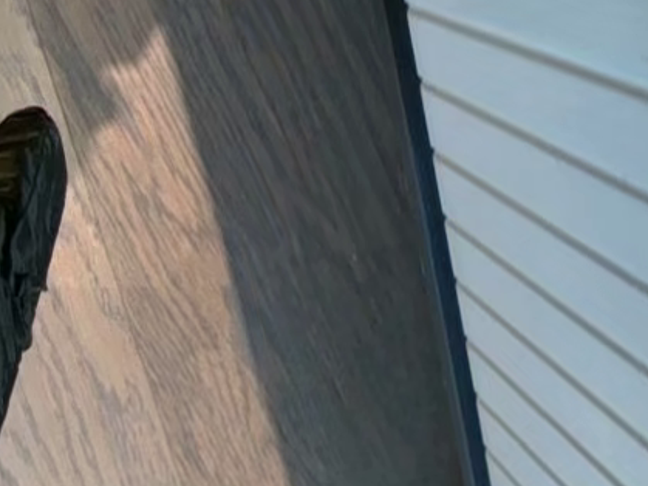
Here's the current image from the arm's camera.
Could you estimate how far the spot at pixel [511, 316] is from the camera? 269 mm
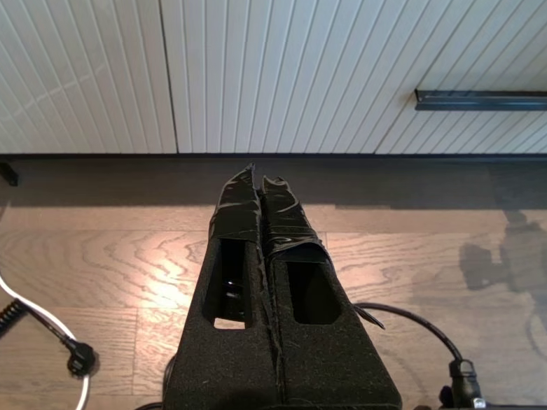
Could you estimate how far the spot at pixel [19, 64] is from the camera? 491 mm
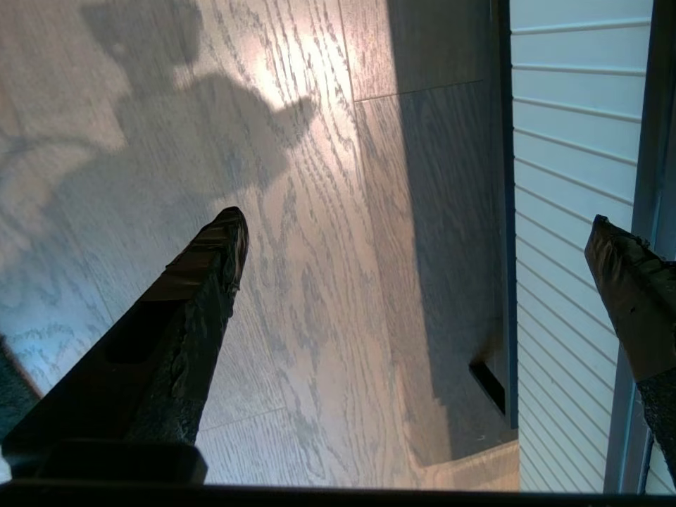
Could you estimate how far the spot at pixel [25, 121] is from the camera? 370 mm
